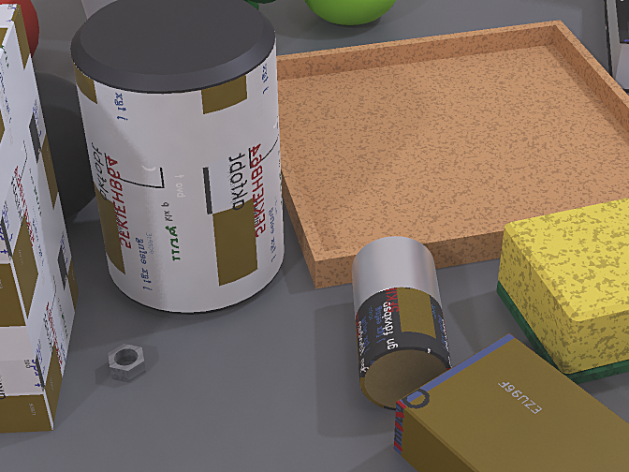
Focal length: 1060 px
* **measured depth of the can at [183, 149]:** 37 centimeters
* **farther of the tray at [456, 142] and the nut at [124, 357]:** The tray
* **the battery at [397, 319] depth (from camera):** 38 centimeters
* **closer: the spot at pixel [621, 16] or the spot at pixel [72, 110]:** The spot at pixel [72, 110]
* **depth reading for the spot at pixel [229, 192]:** 39 centimeters
